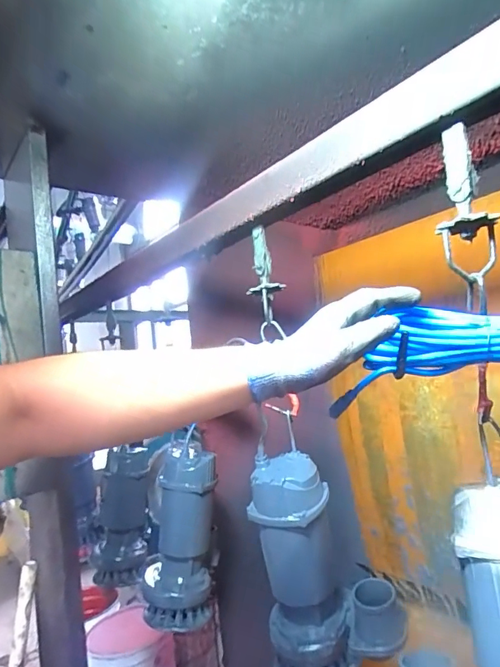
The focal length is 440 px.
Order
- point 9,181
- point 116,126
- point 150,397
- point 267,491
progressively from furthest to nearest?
point 9,181
point 116,126
point 267,491
point 150,397

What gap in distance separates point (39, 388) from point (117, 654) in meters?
1.42

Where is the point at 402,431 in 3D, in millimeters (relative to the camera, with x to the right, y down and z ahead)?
(518, 330, 1473)

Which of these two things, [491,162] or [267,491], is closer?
[267,491]

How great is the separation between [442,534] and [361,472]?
0.33 m

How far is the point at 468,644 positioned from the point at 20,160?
2.06 metres

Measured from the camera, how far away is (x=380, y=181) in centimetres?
144.1

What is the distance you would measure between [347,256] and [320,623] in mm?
1239

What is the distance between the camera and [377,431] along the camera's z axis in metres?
1.54

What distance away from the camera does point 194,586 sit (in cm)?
104.4

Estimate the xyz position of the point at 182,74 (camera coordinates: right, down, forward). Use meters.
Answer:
(-0.127, -0.489, 0.854)

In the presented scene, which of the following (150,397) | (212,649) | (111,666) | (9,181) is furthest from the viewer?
(212,649)

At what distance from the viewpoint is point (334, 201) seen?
1.62 m

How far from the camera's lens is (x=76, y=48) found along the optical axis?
817mm

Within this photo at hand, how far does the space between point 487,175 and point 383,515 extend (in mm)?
1207

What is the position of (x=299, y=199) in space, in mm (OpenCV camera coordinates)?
(85, -226, 750)

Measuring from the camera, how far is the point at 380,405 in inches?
60.04

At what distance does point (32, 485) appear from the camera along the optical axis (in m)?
0.90

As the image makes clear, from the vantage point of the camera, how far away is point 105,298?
1.55 meters

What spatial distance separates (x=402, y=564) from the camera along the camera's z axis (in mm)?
1522

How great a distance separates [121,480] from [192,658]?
0.78 meters

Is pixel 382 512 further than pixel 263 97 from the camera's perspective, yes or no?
Yes
